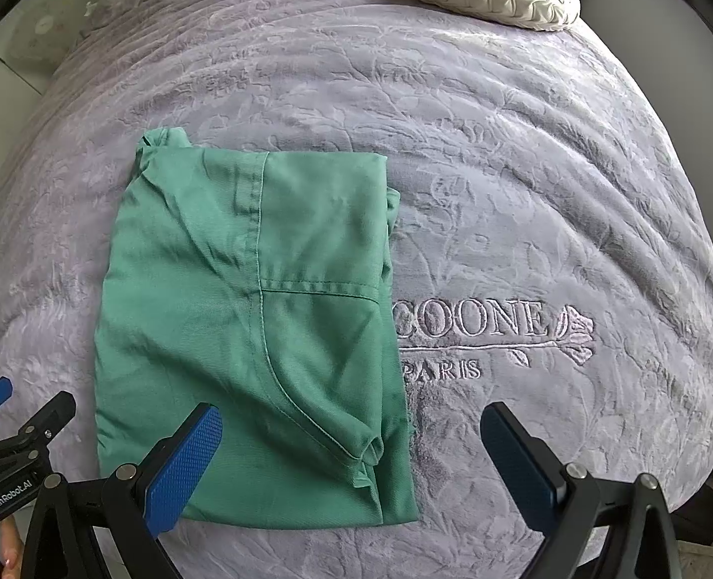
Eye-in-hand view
Question: Now find how far the spot at <250, 541> is from the spot at <549, 458>. Measure in cm.
Answer: Straight line: 19 cm.

Question: How far is the spot at <549, 458> from me, looking through this camera, in cm?
Answer: Depth: 7 cm.

Question: Pick the nearer of the spot at <178, 114> and the spot at <569, 141>.
Answer: Looks like the spot at <569, 141>.

Question: How far is the spot at <168, 324> from the spot at <569, 141>, in cm?
Answer: Looks like 38 cm.

Question: What's the camera-distance offset of the spot at <168, 324> beyond the spot at <346, 474>, in cm?
Answer: 3 cm farther.

Question: distance from the spot at <178, 114> to the spot at <432, 551>, in cm?
Answer: The distance is about 47 cm.

Question: Say the depth of the spot at <250, 541>. Measure in cm.
Answer: It's 15 cm away.

Question: From the camera, how far is the spot at <432, 551>, in cm?
Answer: 14 cm or so.

